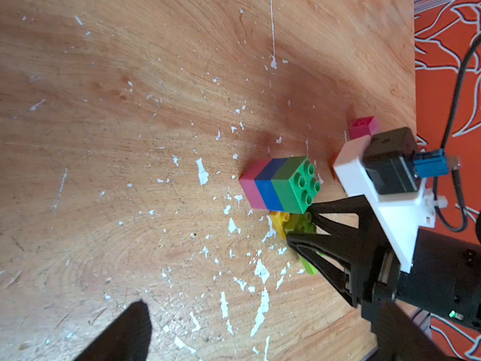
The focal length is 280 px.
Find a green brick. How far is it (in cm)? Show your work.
Pixel: (297, 186)
Opposite edges: (286, 160), (307, 208)
Size in the image = √((307 − 286)² + (208 − 160)²) = 52 px
Physical size ≈ 4.0 cm
Distance = focal length × physical size / size in the image = 280 × 4.0 / 52 = 21.5 cm
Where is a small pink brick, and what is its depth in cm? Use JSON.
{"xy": [247, 179], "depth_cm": 24.4}
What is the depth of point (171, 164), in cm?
20.4
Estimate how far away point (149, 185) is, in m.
0.19
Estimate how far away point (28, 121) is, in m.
0.15
